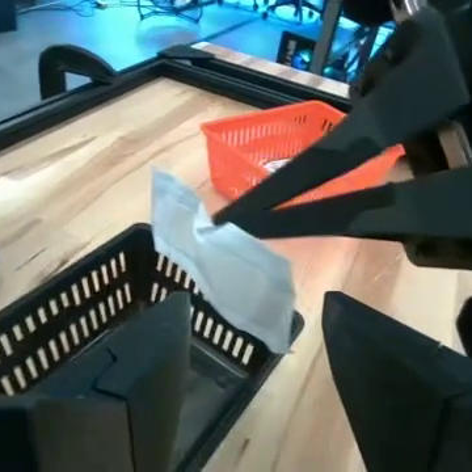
1. Were the photo reflected across its vertical midline, where would the black tray at pixel <47, 344> end up, right or left?
a) left
b) right
b
2. For the black tray at pixel <47, 344> to come late in a sideways sweep across the picture, which side should the sweep start on, right or left?
a) left
b) right
b
